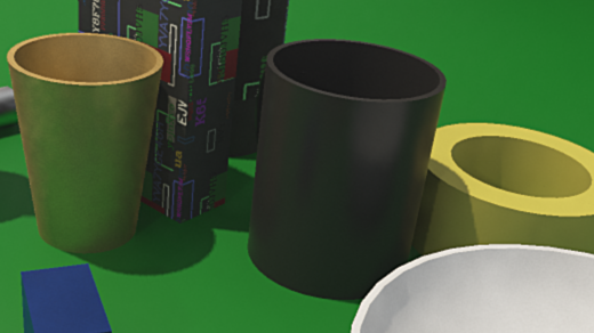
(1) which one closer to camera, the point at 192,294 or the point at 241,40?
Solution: point at 192,294
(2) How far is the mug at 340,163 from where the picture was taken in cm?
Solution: 37
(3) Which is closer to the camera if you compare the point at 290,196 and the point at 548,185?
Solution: point at 290,196
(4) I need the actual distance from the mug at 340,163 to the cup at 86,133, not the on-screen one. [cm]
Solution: 12
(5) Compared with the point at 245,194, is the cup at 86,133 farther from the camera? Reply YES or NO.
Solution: NO
